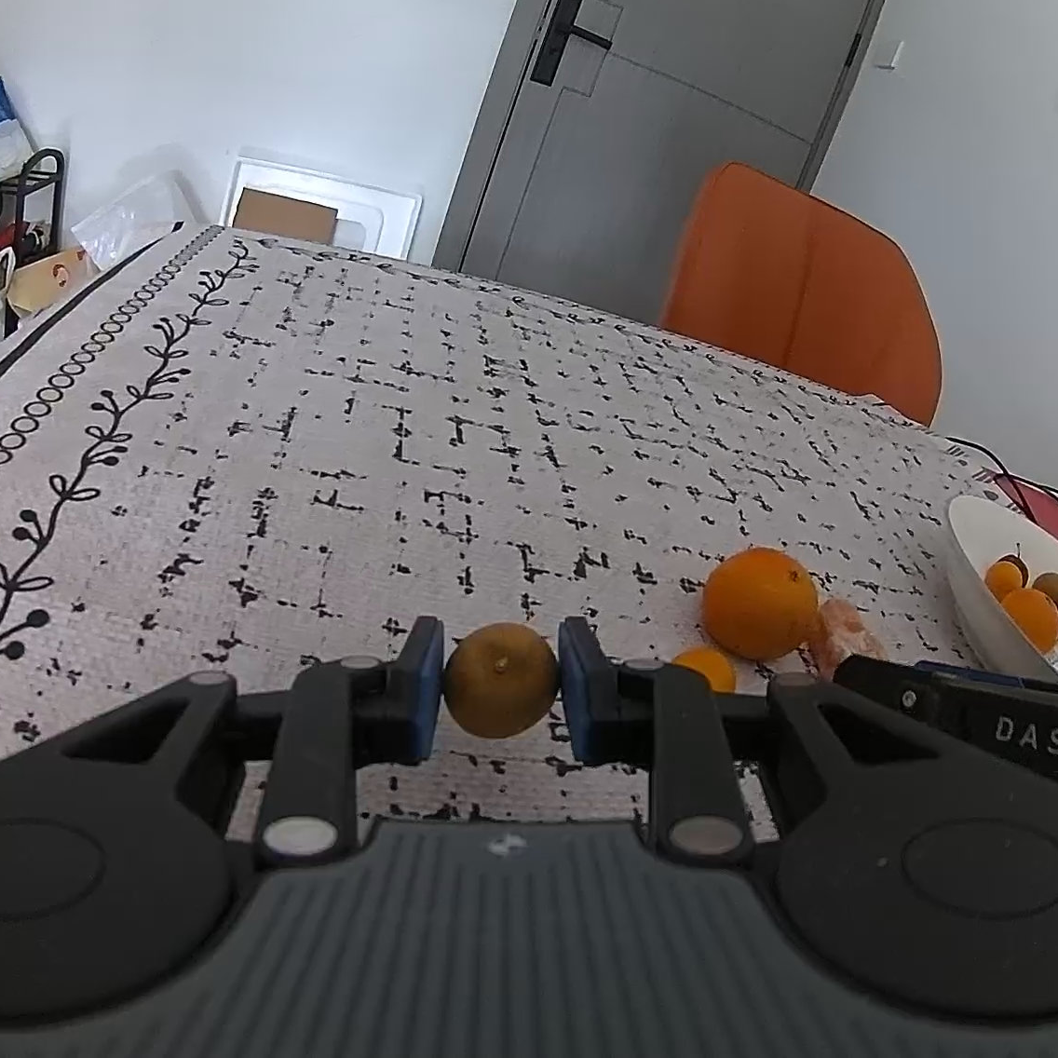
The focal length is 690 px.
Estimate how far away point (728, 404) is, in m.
0.423
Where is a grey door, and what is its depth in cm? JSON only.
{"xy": [698, 34], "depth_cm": 138.3}
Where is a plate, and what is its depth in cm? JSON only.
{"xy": [977, 582], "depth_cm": 25.9}
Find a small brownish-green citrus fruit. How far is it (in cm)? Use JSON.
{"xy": [501, 678], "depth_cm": 12.2}
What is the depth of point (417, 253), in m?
1.630
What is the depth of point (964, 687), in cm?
14.8
